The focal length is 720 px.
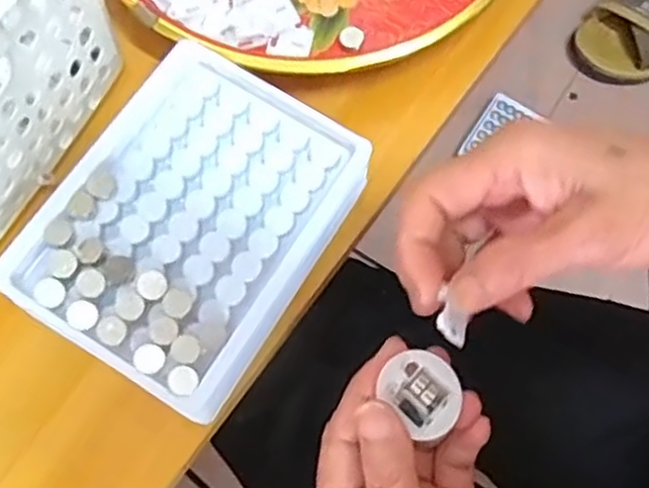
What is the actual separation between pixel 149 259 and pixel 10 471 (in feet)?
0.370

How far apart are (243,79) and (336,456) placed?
163mm

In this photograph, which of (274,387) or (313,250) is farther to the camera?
(274,387)

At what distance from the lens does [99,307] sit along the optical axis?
28.0cm

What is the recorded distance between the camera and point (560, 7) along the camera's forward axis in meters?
0.929

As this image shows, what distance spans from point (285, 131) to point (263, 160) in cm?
1.7

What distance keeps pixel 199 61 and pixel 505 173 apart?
0.147 m

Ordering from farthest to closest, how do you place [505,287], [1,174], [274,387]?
[274,387] > [1,174] > [505,287]

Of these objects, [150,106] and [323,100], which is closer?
[150,106]

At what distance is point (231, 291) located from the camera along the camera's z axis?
0.288m

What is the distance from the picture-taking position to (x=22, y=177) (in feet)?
1.012

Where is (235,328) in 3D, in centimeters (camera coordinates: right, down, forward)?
(-3.5, 3.3, 28.3)

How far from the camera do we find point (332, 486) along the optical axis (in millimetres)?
265

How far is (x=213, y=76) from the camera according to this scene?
0.318 meters

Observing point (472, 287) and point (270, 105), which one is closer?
point (472, 287)

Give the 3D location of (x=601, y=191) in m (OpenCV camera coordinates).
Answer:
(0.094, -0.018, 0.241)

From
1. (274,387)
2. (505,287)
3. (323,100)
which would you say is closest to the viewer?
(505,287)

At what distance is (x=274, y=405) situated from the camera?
0.516 meters

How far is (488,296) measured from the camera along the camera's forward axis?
25.6 centimetres

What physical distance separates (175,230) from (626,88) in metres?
0.750

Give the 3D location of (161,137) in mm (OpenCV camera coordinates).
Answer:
(-68, -45, 308)

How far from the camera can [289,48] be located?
0.351m

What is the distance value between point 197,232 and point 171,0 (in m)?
0.123
